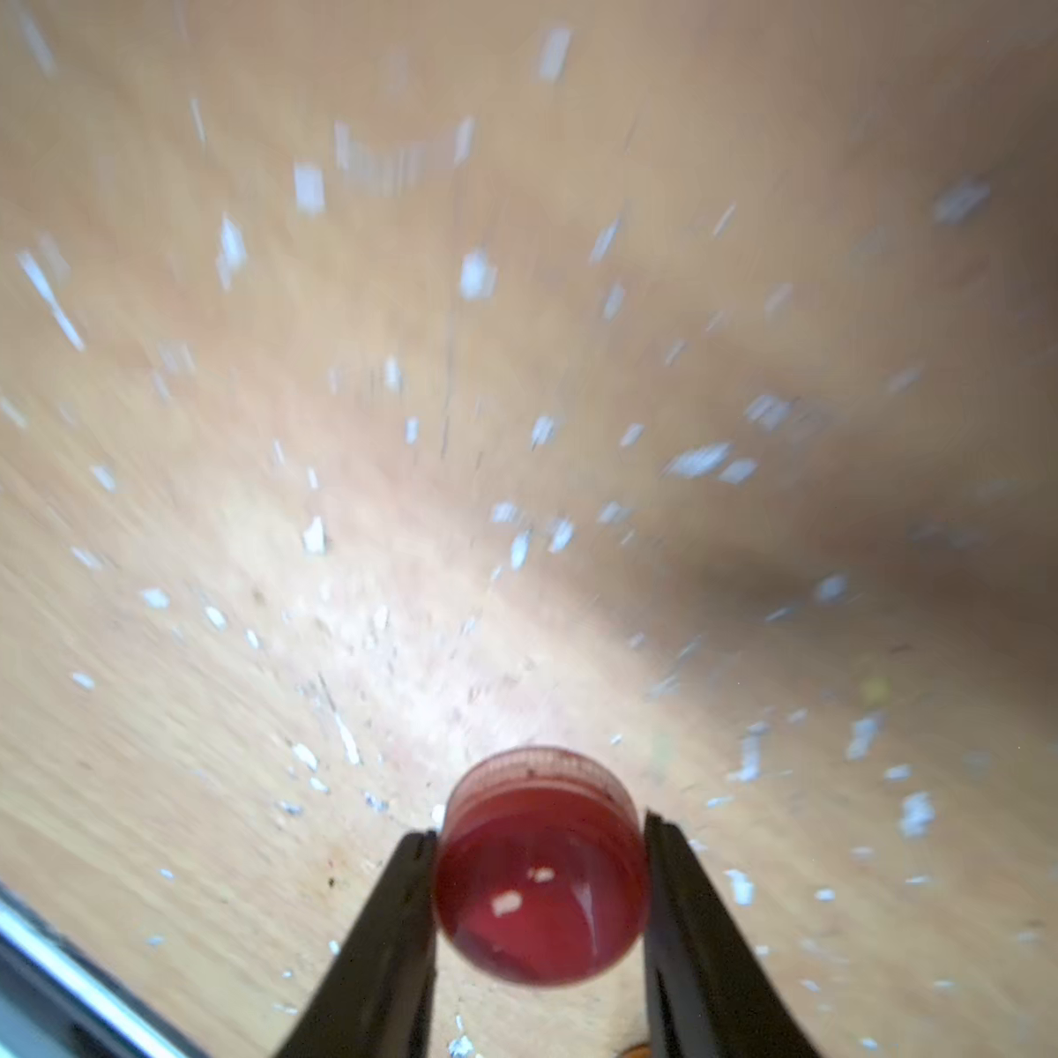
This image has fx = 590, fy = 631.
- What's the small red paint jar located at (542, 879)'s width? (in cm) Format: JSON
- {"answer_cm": 2.9}
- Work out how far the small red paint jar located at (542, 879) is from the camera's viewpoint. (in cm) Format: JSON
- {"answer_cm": 7.8}
